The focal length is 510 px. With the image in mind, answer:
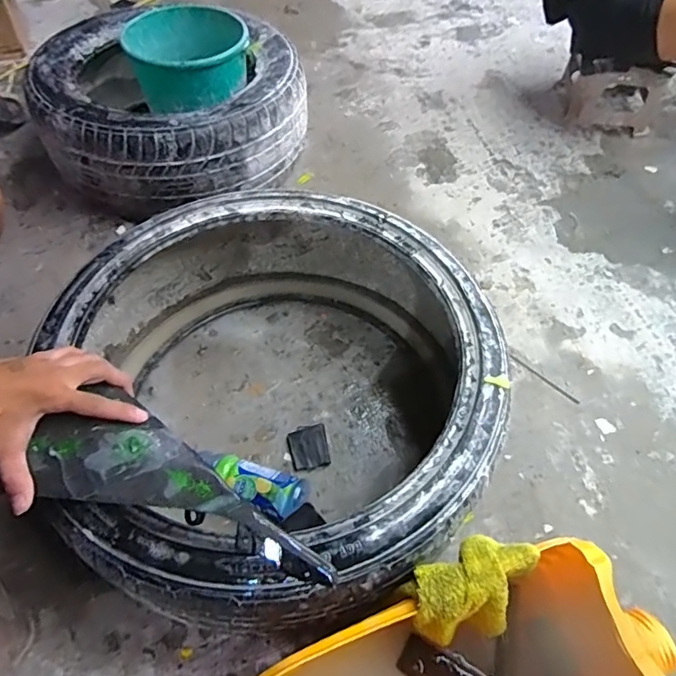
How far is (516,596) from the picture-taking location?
2.181 ft

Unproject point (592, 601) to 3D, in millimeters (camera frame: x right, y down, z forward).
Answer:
(319, 331, 638)

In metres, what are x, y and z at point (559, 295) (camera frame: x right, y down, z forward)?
(0.458, -0.088, 1.048)

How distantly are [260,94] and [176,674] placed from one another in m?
1.017

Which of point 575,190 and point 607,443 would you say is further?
point 575,190

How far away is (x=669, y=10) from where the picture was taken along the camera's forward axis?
1.003m

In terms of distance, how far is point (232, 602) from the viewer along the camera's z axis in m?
0.496

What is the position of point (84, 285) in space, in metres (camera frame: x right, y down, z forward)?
(-0.353, -0.073, 0.707)

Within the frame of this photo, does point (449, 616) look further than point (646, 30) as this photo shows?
No

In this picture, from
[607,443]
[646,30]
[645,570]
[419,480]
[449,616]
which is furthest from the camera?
[646,30]

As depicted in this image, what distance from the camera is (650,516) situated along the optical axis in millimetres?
790

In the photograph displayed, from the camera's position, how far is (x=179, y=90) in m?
1.125

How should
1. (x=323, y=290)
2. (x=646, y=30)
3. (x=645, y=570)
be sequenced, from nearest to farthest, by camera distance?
(x=645, y=570) → (x=323, y=290) → (x=646, y=30)

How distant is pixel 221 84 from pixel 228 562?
3.358 ft

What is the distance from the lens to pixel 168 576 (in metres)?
0.502

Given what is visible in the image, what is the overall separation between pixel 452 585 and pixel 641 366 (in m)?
0.660

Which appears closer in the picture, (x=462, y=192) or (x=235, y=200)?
(x=235, y=200)

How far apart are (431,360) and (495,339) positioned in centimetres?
24.3

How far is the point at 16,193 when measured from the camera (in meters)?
1.171

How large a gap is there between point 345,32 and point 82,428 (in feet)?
5.474

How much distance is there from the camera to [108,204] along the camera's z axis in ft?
3.620

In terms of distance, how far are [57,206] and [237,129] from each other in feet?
1.475

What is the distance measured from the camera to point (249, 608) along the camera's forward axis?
0.501 meters
